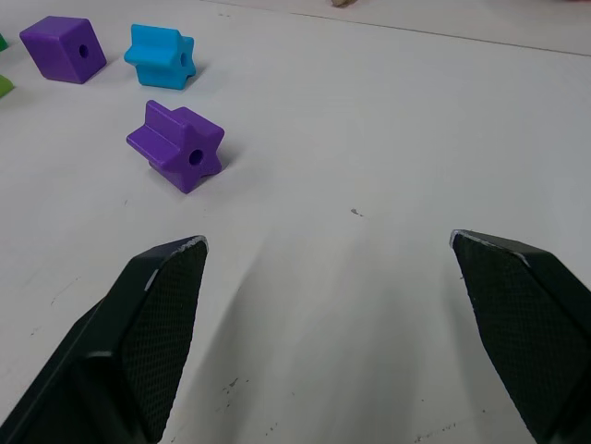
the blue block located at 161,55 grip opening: 3.8 centimeters.
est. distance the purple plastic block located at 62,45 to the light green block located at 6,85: 4.9 centimeters.
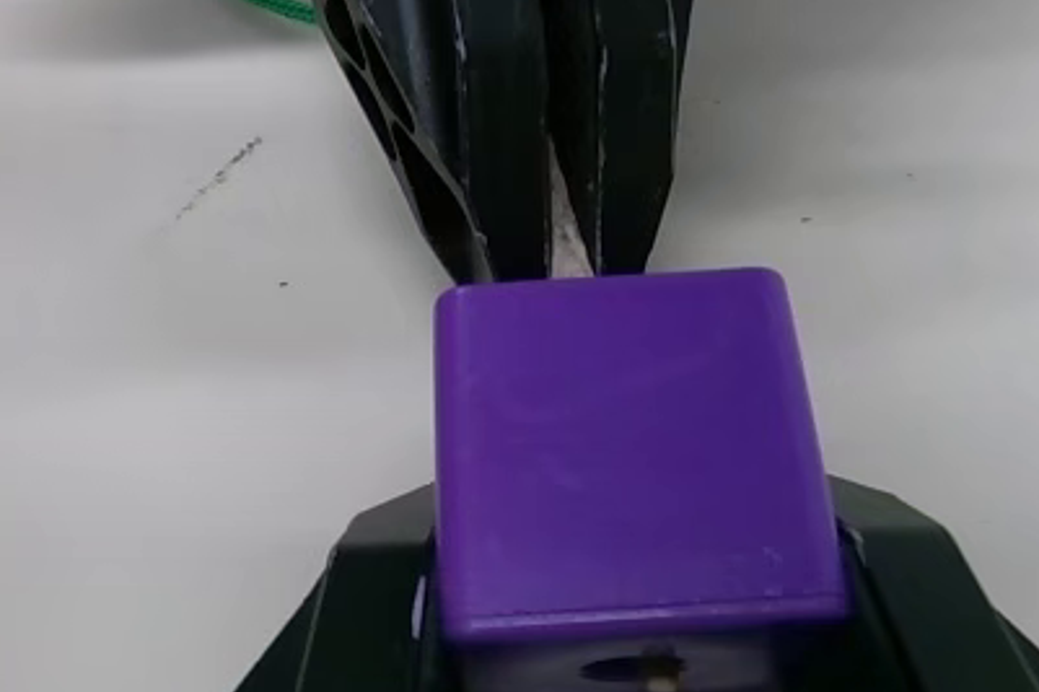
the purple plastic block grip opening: 2.7 centimeters.
